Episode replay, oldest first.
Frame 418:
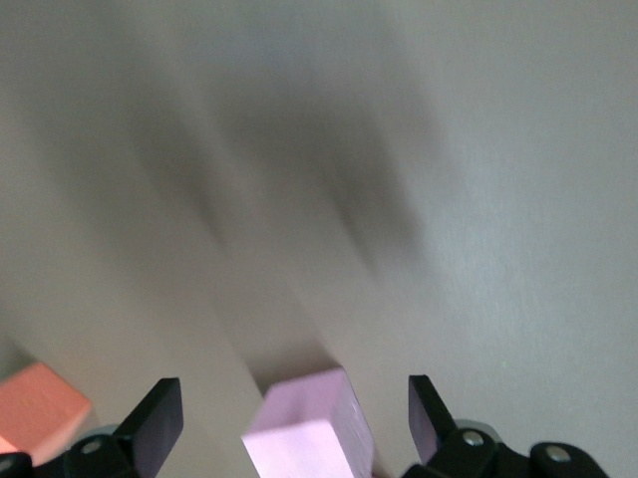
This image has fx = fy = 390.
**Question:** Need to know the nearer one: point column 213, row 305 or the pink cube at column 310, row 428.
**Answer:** the pink cube at column 310, row 428

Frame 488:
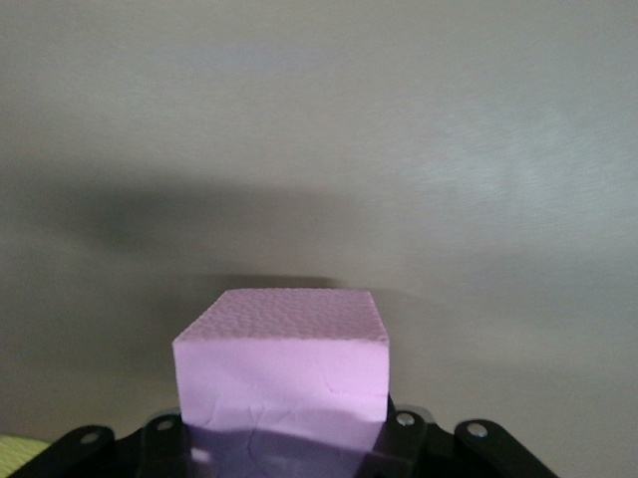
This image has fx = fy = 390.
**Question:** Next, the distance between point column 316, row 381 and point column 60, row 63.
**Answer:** 19.4 centimeters

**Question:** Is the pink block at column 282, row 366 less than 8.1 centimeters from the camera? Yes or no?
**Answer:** no

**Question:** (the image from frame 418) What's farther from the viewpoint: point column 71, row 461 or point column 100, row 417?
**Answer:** point column 100, row 417

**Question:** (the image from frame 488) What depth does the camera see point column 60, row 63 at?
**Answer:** 18.4 centimeters

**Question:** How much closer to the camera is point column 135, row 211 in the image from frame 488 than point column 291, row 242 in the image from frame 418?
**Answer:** 7.1 centimeters

